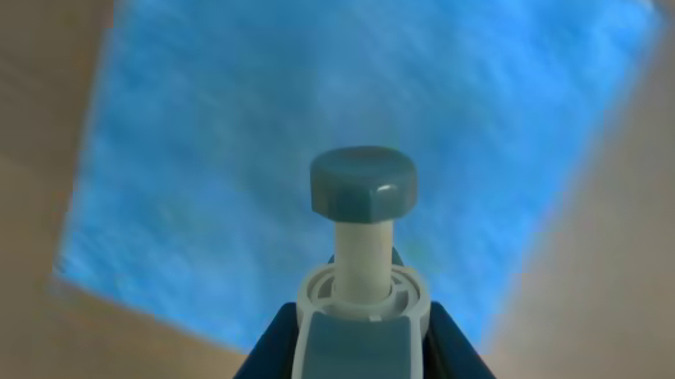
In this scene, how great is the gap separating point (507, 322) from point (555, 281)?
44 mm

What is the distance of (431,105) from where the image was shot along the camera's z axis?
25.4cm

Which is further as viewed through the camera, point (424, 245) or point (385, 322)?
point (424, 245)

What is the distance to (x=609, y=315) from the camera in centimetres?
28.9

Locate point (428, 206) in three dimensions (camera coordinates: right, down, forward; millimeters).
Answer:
(59, 11, 269)

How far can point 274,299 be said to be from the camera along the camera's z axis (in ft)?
0.946

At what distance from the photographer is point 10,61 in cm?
25.5

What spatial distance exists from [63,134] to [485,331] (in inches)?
12.25

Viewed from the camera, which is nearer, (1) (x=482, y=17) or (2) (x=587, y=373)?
(1) (x=482, y=17)

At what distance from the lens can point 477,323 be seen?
0.291 meters

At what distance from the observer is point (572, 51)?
0.243 m

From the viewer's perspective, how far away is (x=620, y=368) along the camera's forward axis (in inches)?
11.80

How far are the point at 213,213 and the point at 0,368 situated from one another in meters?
0.204

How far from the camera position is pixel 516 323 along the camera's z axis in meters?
0.292

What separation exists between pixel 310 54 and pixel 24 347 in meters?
0.292

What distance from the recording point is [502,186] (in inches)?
10.44

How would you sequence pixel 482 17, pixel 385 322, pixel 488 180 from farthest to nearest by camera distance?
pixel 488 180 → pixel 482 17 → pixel 385 322

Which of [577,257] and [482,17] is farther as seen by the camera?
[577,257]

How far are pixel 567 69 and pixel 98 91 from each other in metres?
0.288

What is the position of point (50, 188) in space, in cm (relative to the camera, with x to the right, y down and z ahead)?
(-18.6, -0.1, 27.2)

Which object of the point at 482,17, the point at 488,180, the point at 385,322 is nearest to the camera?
the point at 385,322

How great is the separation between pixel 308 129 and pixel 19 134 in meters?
0.183

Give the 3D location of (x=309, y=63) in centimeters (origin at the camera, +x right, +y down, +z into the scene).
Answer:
(-1.7, -7.7, 24.9)
